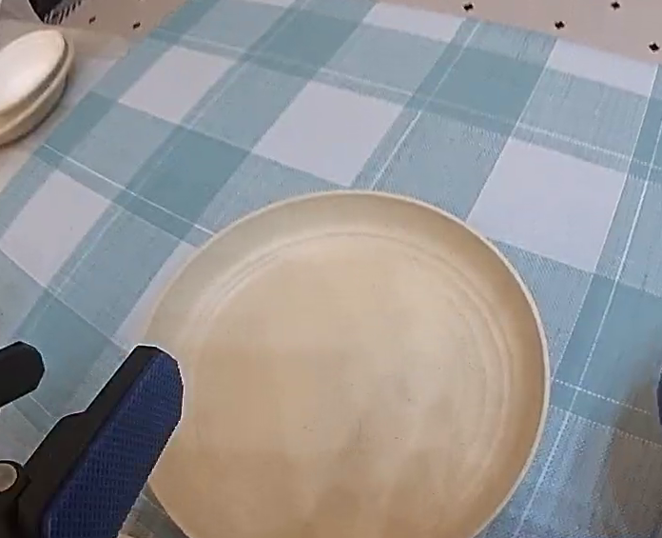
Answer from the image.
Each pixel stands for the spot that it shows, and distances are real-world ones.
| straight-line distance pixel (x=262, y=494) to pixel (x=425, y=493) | 7.5 cm |
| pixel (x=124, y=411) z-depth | 9.2 cm |
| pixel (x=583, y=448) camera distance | 23.8 cm |
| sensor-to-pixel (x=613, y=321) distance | 26.4 cm |
